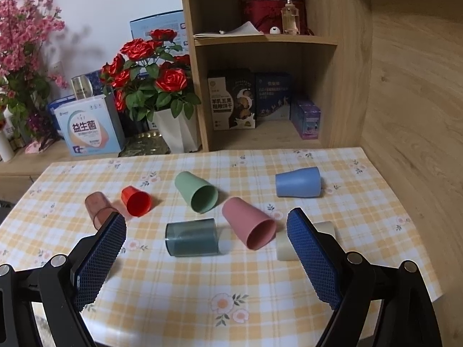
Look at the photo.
> If I poke the right side of the blue cup at [300, 182], as seen in the image, does it move closer to the teal cup at [207, 195]?
yes
> If you nudge a selection box from the blue cup at [300, 182] to the teal cup at [207, 195] on this image using arrow keys, do you press right or left?
left
